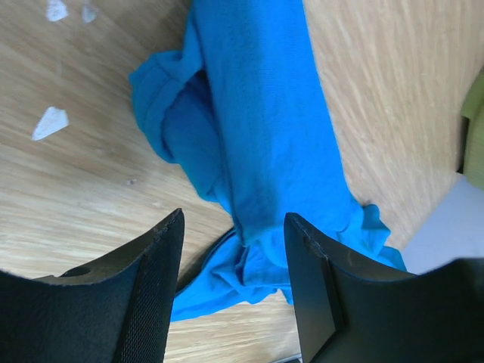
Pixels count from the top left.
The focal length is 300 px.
Question: From fingertips to the blue cloth at (231,106), what's the distance? Use centimetres. Round it.
Answer: 6 cm

